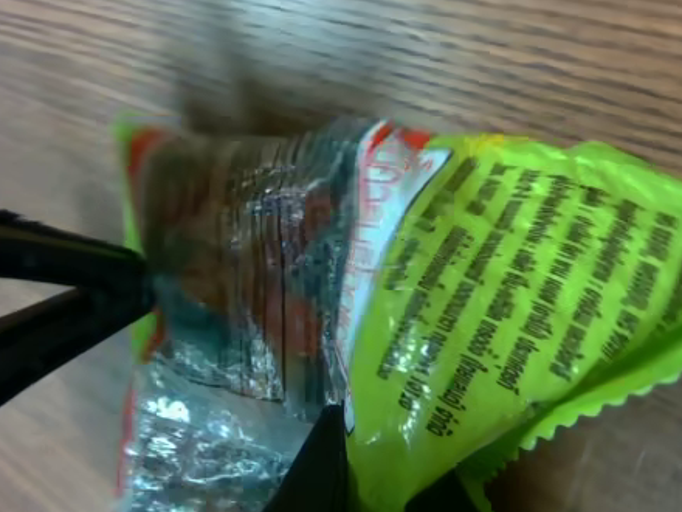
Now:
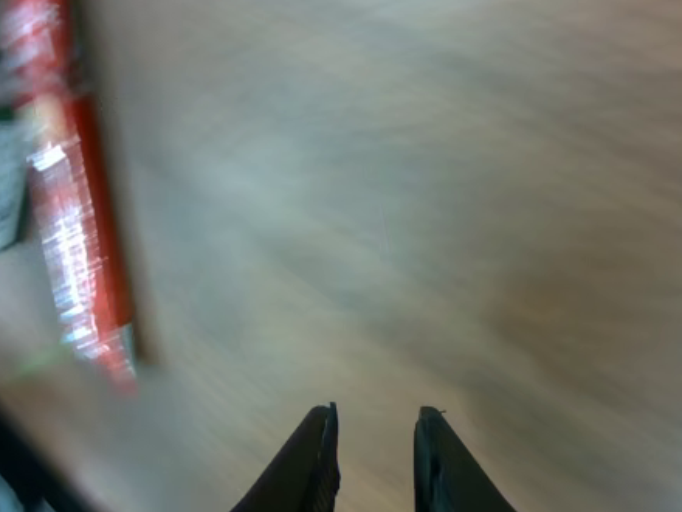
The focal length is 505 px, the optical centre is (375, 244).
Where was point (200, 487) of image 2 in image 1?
out of view
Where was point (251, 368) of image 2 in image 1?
[26, 411]
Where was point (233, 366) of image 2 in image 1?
[12, 416]
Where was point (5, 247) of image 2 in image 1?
out of view
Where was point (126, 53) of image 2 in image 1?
out of view
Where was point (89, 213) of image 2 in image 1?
out of view
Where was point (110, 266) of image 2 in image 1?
out of view
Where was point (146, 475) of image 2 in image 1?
out of view
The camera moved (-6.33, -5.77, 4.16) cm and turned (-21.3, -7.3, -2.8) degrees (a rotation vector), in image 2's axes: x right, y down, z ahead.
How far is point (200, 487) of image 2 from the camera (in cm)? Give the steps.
Match in image 1: out of view, so can't triangulate
Depth ≈ 22.0 cm
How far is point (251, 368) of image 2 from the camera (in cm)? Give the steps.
Match in image 1: (26, 411)
Lens distortion: small
Without the rotation = (26, 411) rotated by (21.3, 7.3, 2.8) degrees = (124, 199)
Shift in y = 199 − 368 = -169 px
Pixels from centre = 199 − 244 = -45 px
Depth = (focal length × move down − pixels from centre × move ahead) ÷ shift = (505 × (-5.77) − (-45) × 4.16) ÷ (-169) = (-2913.85 − (-187.2)) ÷ (-169) = -2726.65 ÷ (-169) = 16.1 cm
